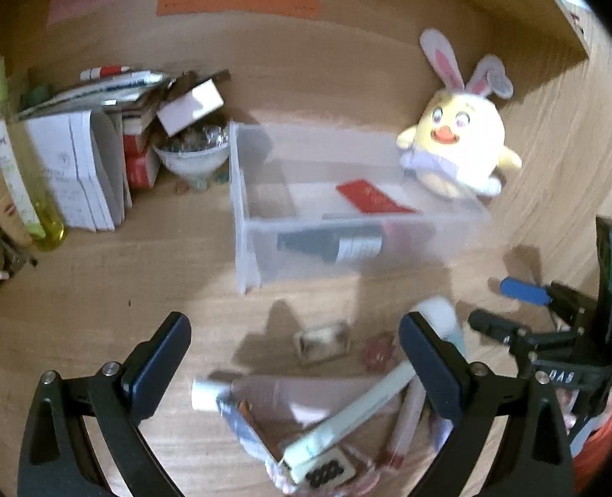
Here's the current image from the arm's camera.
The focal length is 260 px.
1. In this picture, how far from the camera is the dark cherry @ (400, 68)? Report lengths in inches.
Not in the image.
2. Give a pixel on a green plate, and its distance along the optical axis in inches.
Can't see any green plate.
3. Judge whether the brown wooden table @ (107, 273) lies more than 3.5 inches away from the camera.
Yes.
